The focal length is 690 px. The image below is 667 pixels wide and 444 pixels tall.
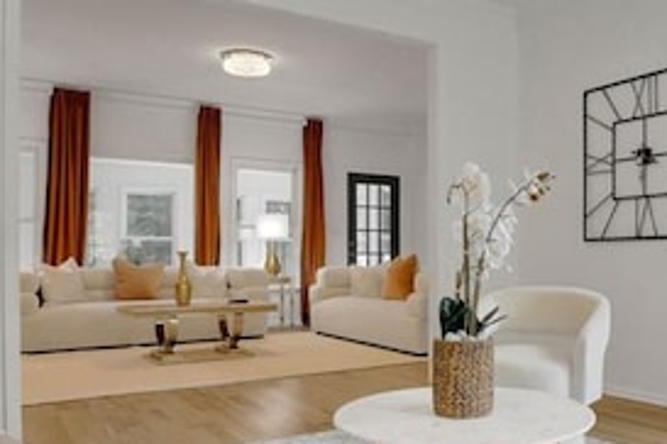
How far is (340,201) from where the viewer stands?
946 cm

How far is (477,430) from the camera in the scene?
166cm

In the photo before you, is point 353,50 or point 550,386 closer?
point 550,386

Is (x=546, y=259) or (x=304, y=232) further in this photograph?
(x=304, y=232)

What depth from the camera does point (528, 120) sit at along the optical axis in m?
4.78

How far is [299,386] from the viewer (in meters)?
4.80

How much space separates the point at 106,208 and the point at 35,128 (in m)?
1.07

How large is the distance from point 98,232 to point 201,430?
17.1ft

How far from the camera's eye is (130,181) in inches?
338

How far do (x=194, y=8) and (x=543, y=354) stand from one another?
12.1ft

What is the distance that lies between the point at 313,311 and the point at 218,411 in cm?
386

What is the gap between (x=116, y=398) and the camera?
464 cm

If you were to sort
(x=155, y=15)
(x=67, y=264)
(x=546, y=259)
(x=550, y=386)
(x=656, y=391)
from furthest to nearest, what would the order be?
(x=67, y=264) → (x=155, y=15) → (x=546, y=259) → (x=656, y=391) → (x=550, y=386)

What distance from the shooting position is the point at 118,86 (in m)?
8.07

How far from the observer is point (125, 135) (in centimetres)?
841

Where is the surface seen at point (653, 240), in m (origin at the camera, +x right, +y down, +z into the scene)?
(1.89, 0.10, 3.75)

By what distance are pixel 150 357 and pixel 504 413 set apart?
4967mm

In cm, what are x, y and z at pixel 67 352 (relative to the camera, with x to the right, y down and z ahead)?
(-228, 120, 693)

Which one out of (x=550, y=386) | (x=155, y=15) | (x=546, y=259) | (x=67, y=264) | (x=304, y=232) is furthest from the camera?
(x=304, y=232)

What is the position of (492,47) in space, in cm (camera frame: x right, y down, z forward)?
(115, -125, 483)

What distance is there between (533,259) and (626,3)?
181cm

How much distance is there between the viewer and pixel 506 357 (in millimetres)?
2892

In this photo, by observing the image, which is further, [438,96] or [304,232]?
[304,232]
